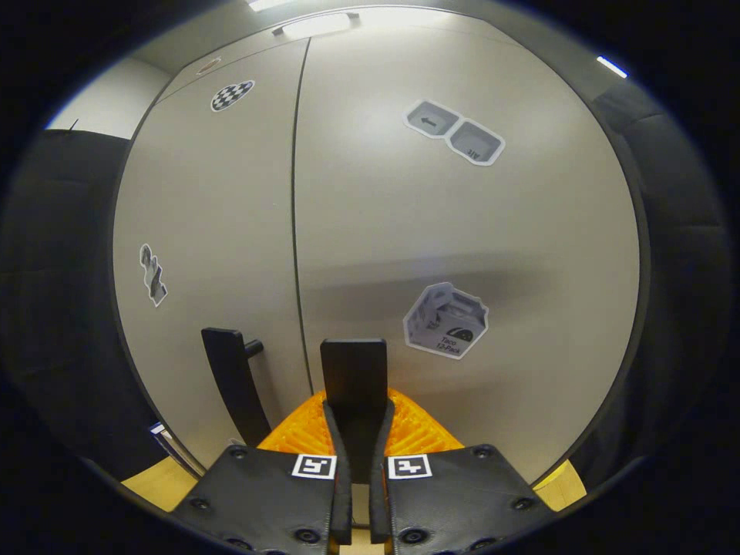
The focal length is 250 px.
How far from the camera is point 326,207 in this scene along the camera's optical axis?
130 millimetres

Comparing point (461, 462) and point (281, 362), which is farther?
point (281, 362)

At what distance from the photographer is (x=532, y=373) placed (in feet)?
0.40

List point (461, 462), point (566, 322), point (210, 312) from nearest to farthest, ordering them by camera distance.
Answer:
point (461, 462)
point (566, 322)
point (210, 312)

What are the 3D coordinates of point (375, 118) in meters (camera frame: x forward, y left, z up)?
(0.121, -0.005, 0.107)

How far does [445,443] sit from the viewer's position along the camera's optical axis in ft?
0.23

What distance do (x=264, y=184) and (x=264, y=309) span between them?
8.7 centimetres

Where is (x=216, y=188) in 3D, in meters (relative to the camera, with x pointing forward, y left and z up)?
(0.140, 0.105, 0.071)

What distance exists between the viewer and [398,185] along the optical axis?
124 mm

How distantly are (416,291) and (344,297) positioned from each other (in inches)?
1.50

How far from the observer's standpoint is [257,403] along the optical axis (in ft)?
0.37

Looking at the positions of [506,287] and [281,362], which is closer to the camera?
[506,287]

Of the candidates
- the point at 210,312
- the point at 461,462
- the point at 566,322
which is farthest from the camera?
the point at 210,312

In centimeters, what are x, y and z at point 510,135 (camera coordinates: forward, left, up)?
(11.1, -8.6, 9.8)

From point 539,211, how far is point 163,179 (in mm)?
286

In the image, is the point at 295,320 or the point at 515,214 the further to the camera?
the point at 295,320

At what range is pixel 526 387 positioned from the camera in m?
0.12

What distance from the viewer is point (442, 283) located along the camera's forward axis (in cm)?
12.5

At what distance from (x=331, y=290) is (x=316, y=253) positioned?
0.081ft

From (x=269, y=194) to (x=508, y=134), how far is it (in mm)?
152

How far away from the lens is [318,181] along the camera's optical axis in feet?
0.42

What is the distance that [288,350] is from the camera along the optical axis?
0.465 feet

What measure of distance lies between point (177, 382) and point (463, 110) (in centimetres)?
33.5
